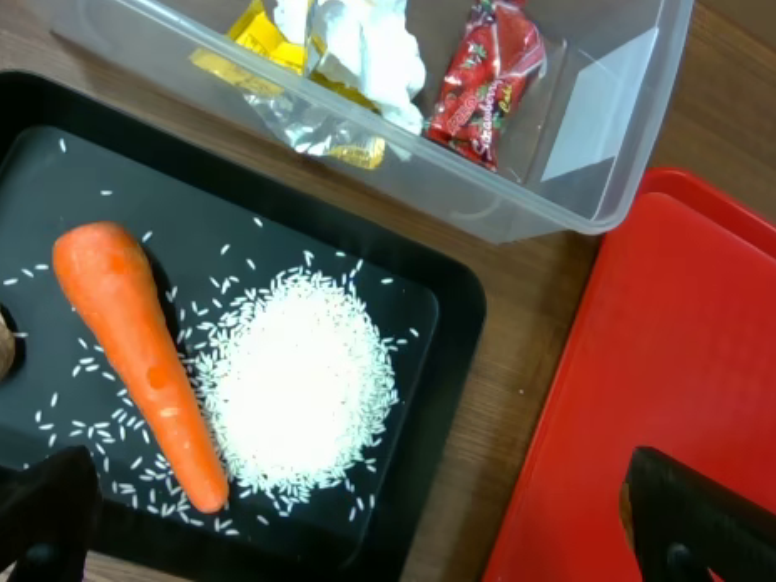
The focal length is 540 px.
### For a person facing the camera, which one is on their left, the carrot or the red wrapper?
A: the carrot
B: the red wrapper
B

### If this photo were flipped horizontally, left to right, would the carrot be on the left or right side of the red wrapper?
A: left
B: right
B

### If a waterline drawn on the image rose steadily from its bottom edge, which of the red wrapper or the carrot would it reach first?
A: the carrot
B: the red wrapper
A

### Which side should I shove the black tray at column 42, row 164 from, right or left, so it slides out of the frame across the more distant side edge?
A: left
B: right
A

